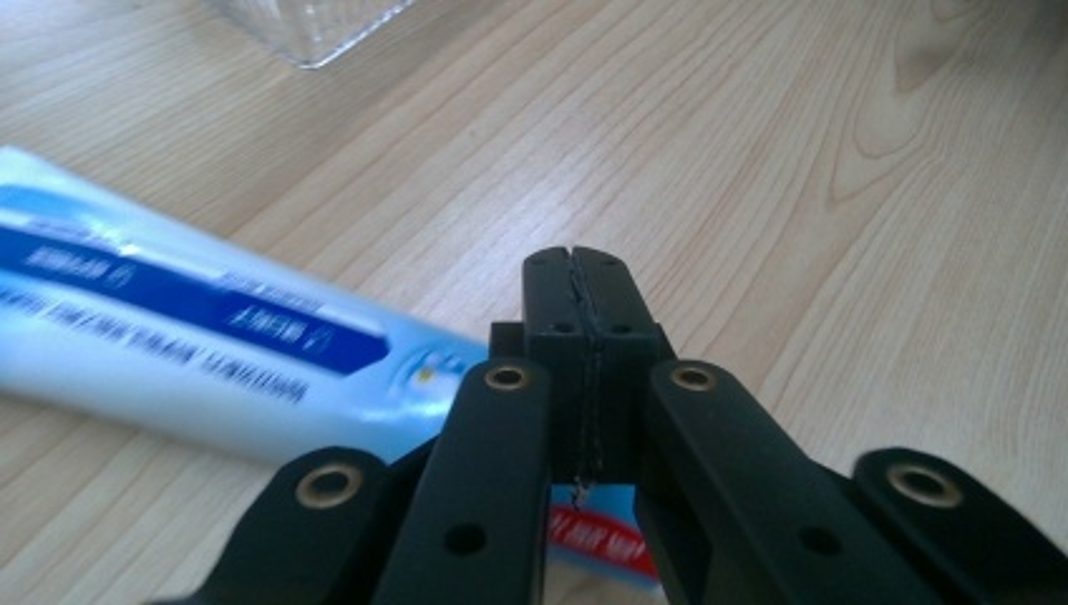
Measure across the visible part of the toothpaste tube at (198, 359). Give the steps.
Physical size ~ 4.2 cm
Edges: (168, 432), (244, 250)
Apparent size = sqrt((244 - 168)**2 + (432 - 250)**2) = 197 px
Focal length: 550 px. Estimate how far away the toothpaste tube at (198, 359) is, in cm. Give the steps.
Distance from the camera = focal length * physical size / apparent size = 550 * 4.2 / 197 = 11.7 cm
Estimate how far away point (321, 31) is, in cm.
17.0
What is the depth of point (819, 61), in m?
0.214
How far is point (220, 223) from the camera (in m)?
0.152
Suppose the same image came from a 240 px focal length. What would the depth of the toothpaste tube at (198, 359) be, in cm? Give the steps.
Distance from the camera = focal length * physical size / apparent size = 240 * 4.2 / 197 = 5.1 cm
